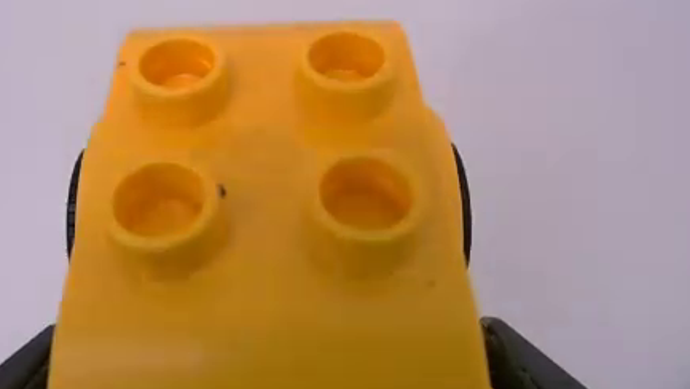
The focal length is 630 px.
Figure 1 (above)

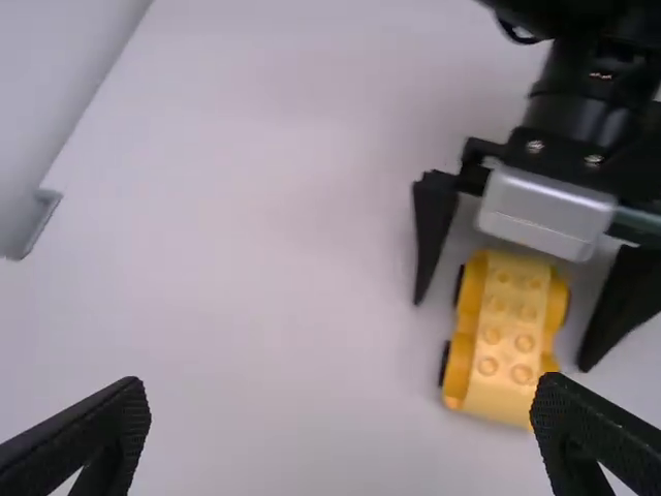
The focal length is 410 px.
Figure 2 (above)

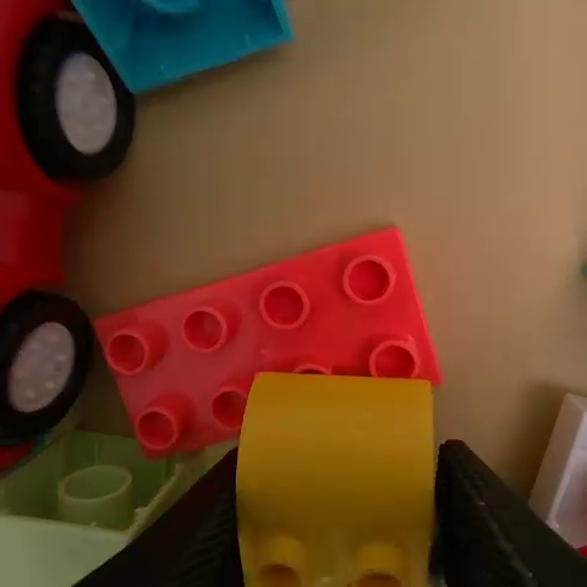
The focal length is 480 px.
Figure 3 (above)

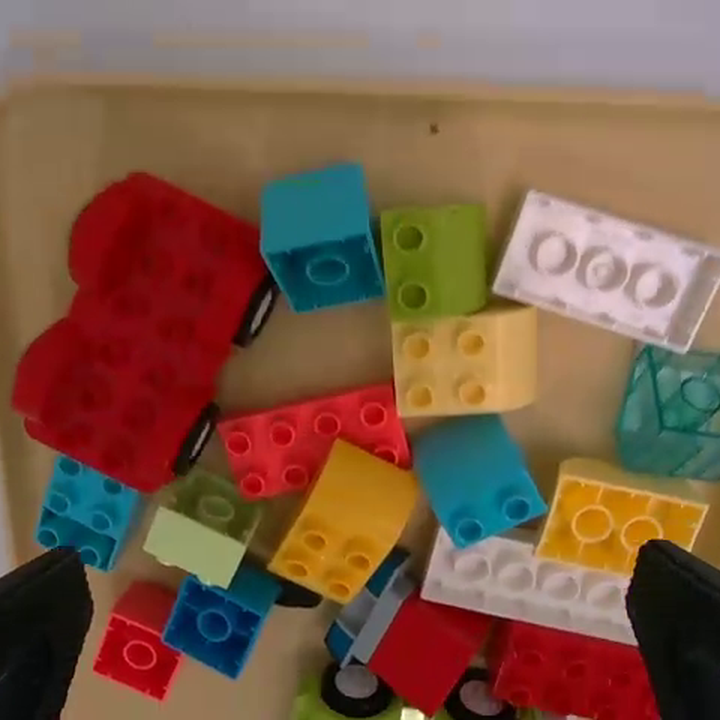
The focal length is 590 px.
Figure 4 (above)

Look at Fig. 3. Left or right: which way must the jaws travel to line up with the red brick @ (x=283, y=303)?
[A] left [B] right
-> [A]
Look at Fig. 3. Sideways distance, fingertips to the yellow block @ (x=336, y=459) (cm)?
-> 0.2 cm left.
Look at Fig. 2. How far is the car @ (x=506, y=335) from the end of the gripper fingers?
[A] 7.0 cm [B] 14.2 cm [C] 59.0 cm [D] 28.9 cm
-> [B]
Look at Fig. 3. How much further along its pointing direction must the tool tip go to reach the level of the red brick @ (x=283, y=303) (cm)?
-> 1.0 cm.
